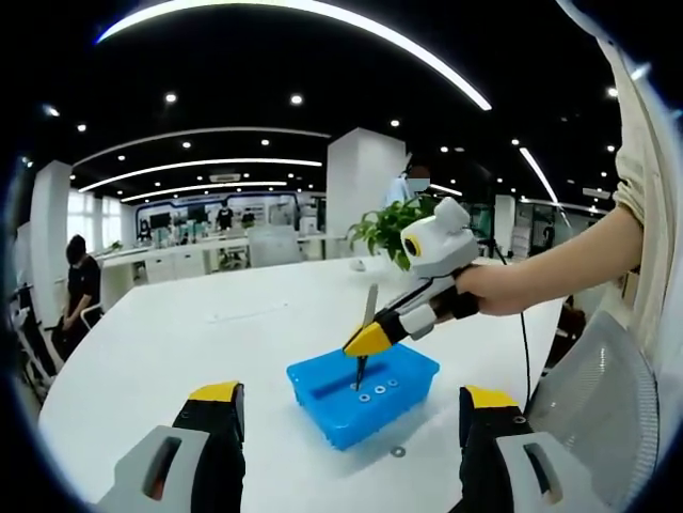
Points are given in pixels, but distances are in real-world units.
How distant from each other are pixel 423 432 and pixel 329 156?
14.602 feet

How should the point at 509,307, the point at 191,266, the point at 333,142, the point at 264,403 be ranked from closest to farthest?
the point at 509,307, the point at 264,403, the point at 191,266, the point at 333,142

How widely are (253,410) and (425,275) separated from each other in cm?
28.1

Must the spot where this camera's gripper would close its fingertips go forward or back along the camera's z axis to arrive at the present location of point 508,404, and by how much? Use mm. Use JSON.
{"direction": "back", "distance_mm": 40}

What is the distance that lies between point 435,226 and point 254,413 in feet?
1.040

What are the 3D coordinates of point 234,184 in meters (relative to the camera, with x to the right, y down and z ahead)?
(-2.968, -2.323, 4.654)

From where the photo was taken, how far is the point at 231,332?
43.9 cm

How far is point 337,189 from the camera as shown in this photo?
145.75 inches

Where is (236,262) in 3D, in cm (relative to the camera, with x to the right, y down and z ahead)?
(-235.2, -32.0, 405.7)

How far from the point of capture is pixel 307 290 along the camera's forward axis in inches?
29.61

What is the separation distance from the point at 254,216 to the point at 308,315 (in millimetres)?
5180

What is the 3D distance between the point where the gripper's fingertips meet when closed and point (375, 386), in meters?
0.211

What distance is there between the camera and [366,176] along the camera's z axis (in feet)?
10.807

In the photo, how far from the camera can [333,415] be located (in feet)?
0.802

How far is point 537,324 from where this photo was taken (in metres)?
0.455

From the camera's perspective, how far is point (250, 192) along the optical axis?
16.105 ft

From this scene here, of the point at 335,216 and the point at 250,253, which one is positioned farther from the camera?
the point at 335,216

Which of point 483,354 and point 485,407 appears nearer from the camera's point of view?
point 485,407

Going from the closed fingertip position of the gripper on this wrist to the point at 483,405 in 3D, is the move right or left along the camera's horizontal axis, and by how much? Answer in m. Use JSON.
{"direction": "right", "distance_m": 0.057}

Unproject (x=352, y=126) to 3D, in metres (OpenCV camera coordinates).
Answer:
(-0.029, -2.590, 3.225)

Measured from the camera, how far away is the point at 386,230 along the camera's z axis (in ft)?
2.529

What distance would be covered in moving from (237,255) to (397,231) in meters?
4.248

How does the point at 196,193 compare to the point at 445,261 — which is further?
the point at 196,193

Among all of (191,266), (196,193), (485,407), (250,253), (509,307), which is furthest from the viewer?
(196,193)

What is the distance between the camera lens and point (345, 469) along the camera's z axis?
0.169m

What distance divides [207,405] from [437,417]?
26.7 cm

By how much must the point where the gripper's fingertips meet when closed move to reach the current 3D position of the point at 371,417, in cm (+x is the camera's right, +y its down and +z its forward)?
(1.5, 8.5, 8.7)
